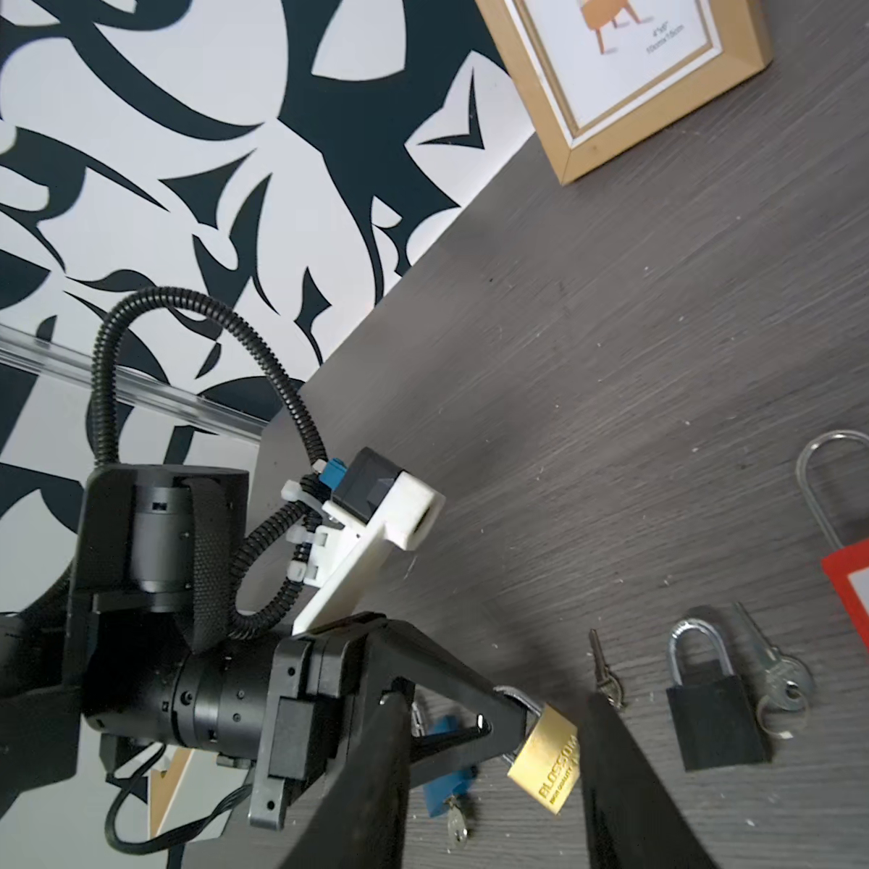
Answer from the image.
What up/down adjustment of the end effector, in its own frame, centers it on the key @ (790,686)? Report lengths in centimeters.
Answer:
Shift 6.9 cm down.
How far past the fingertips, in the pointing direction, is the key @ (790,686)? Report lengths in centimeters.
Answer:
5.9 cm along the approach axis.
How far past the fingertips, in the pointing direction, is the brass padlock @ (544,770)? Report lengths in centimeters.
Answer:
6.9 cm along the approach axis.
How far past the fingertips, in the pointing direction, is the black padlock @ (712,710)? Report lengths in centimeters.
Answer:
5.9 cm along the approach axis.
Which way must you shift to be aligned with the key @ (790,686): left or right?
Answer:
The key @ (790,686)? right.
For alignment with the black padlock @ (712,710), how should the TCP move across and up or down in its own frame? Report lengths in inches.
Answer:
Go 3.3 in right and 3.2 in down.
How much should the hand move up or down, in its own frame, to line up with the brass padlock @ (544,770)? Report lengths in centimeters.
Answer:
Move 13.2 cm down.
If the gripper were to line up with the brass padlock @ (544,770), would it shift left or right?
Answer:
I'm going with right.
